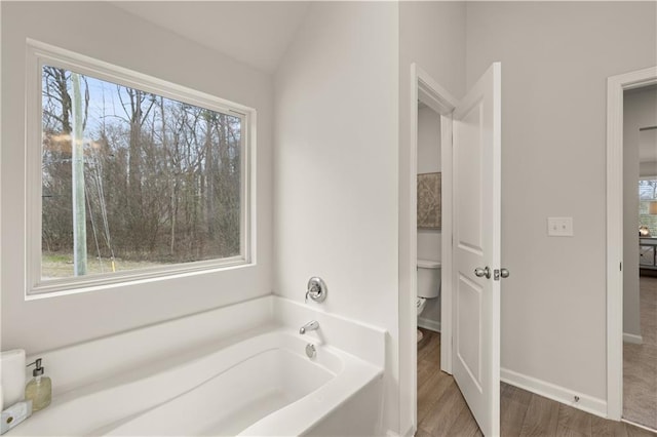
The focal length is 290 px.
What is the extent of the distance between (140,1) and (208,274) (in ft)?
4.69

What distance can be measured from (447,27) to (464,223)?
132 centimetres

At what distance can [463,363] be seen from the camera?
1.90m

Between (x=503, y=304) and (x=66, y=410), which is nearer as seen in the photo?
(x=66, y=410)

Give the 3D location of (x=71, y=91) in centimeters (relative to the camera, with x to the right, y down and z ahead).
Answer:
(-120, -59, 135)

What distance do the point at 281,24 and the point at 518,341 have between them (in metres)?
2.66

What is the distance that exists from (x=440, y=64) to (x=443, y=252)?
1307 millimetres

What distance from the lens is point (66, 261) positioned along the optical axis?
133 cm

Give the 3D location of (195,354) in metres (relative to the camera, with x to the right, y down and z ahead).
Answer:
(-0.72, 0.73, 1.55)

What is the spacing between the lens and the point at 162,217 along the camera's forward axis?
1.65 m

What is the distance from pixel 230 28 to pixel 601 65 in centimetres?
222

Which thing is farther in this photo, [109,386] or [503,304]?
[503,304]

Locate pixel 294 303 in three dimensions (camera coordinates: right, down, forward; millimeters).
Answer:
(-226, 556, 1894)

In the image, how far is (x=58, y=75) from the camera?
1.31m

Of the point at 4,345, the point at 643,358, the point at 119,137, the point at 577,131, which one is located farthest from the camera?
the point at 643,358

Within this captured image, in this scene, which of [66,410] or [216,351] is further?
[216,351]

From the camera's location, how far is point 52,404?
45.0 inches

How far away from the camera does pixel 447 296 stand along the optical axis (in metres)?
2.15

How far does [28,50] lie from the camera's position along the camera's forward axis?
3.94 feet

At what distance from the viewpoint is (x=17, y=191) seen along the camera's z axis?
3.76ft

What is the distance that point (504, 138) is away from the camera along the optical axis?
208 cm

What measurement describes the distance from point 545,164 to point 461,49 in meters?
1.04

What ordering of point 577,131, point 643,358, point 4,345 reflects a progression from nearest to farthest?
point 4,345, point 577,131, point 643,358
